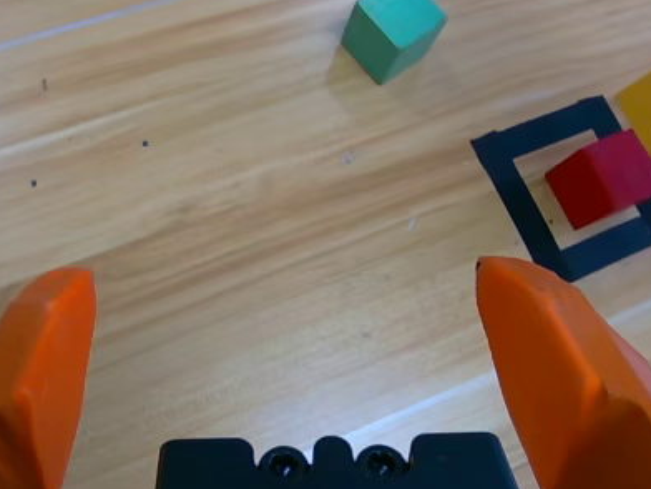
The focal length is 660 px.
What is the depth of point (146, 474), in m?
0.331
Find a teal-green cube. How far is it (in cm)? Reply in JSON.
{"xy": [394, 24], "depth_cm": 37.4}
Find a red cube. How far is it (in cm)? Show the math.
Location: (611, 173)
Opposite edges: (589, 145), (622, 210)
Apparent span = sqrt((622 - 589)**2 + (210 - 145)**2) = 73 px
Real span ~ 4.0 cm
Distance from the camera = focal length * real span / apparent span = 660 * 4.0 / 73 = 36.2 cm
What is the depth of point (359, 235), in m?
0.380
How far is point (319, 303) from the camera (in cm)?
36.6
